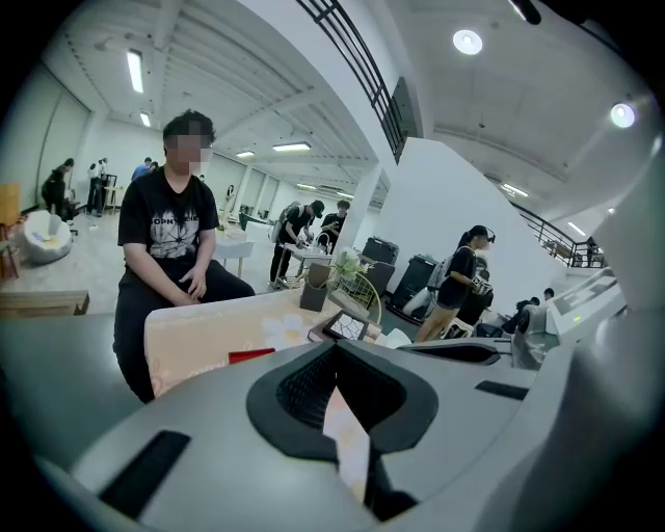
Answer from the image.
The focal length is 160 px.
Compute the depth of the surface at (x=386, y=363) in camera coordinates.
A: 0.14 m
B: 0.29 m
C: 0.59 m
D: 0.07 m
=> D
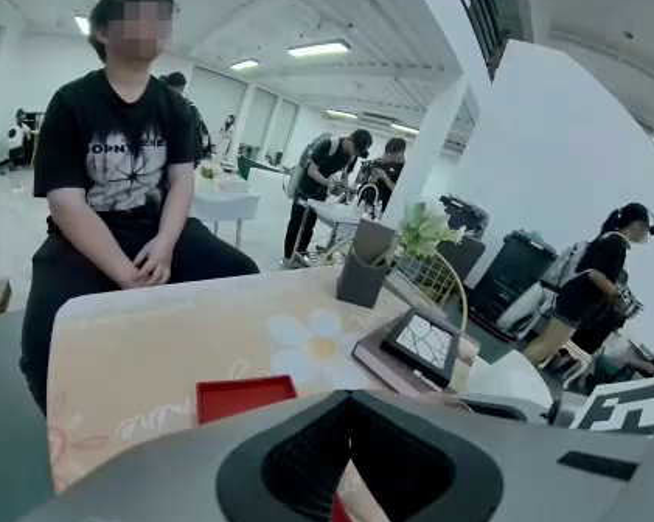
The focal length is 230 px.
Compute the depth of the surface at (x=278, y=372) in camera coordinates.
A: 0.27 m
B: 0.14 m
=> A
